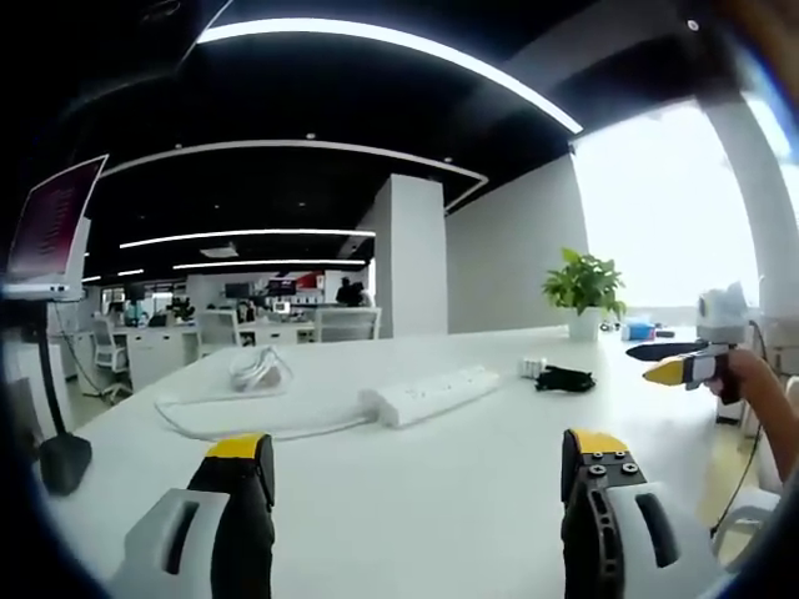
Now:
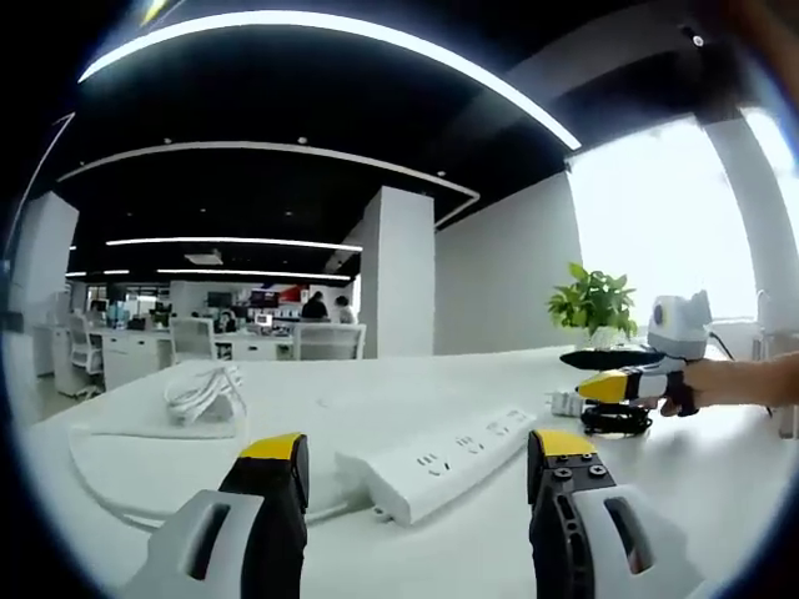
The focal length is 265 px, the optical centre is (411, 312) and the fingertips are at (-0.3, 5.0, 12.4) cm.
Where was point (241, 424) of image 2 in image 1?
[289, 386]
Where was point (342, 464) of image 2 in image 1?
[363, 396]
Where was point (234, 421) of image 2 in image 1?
[282, 384]
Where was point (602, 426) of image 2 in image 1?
[549, 384]
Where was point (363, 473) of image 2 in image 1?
[378, 400]
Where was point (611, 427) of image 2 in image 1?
[556, 386]
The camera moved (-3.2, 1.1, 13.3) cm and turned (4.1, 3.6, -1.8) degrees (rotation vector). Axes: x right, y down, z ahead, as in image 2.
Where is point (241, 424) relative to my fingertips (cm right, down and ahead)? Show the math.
Match in image 1: (289, 386)
Lens distortion: too large to triangulate
Depth by eye ≈ 25.2 cm
Right of the camera ≈ -20.6 cm
Down from the camera ≈ 13.6 cm
From the fingertips = (right, down, depth) - fingertips = (-20.6, 13.6, 25.2) - (-0.3, 5.0, 12.4) = (-20.3, 8.6, 12.8) cm
Would closing now pinch that exact spot? no
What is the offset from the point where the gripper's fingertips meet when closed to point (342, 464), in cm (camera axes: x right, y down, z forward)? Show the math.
Match in image 1: (363, 396)
Lens distortion: too large to triangulate
Depth by eye ≈ 18.2 cm
Right of the camera ≈ -5.5 cm
Down from the camera ≈ 12.2 cm
From the fingertips = (right, down, depth) - fingertips = (-5.5, 12.2, 18.2) - (-0.3, 5.0, 12.4) = (-5.2, 7.2, 5.8) cm
Would closing now pinch that exact spot? no
